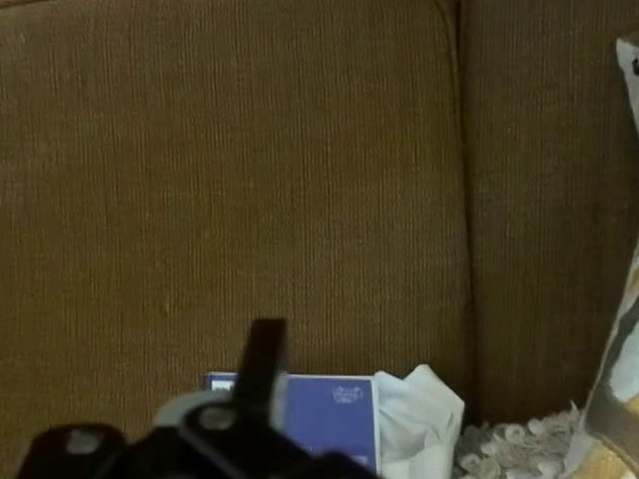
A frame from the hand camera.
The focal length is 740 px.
Input: The purple box at pixel column 330, row 415 is how far from the camera (centimetres)? A rough figure will do. Just the number.
Output: 59
Input: Is the surface at column 210, row 283 or the surface at column 223, row 428 the nearer one?
Output: surface at column 223, row 428
Input: distance from the surface at column 24, row 213 to the purple box at pixel column 330, row 415 (centimetres)? A rough figure will do. Just the number.
Output: 34
